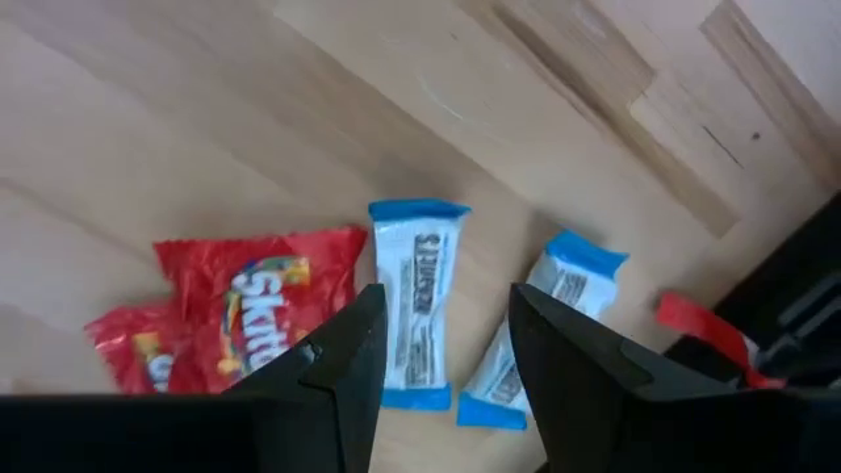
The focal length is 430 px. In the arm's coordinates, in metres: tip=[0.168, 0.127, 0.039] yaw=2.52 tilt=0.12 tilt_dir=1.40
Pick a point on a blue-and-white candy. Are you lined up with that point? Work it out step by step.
Blue-and-white candy: pixel (415, 305)
Where the gripper would land: (444, 237)
Error right in the image ≈ -0.010 m
Error up in the image ≈ -0.027 m
Image right, in the arm's axes = (cos(yaw), sin(yaw)) = (cos(2.52), sin(2.52)) = (-0.813, 0.582)
Image up, in the arm's axes = (-sin(yaw), cos(yaw)) = (-0.582, -0.813)
Move = error right * image right + error up * image up = -0.010 * (-0.813, 0.582) + (-0.027) * (-0.582, -0.813) = (0.024, 0.016) m
New position = tip + move = (0.168, 0.127) + (0.024, 0.016) = (0.192, 0.143) m
Length of the move = sqrt(0.024^2 + 0.016^2) = 0.029 m
Lined up (within 0.02 m)? 0.029 >= 0.02, so no
